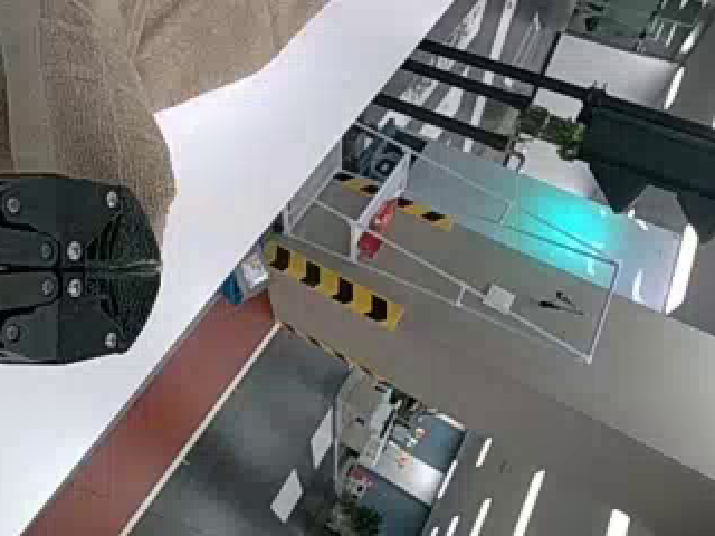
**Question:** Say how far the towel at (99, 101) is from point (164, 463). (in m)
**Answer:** 2.80 metres.

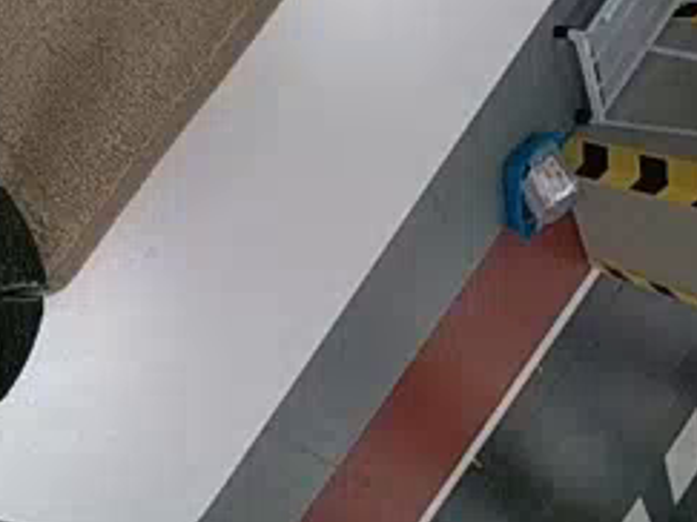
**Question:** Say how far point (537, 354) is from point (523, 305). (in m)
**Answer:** 0.40 metres.

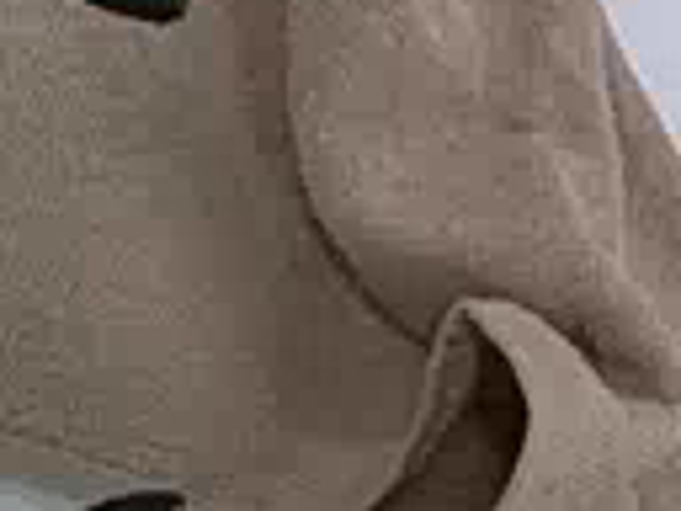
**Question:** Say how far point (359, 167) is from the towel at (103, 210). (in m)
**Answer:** 0.06 metres.

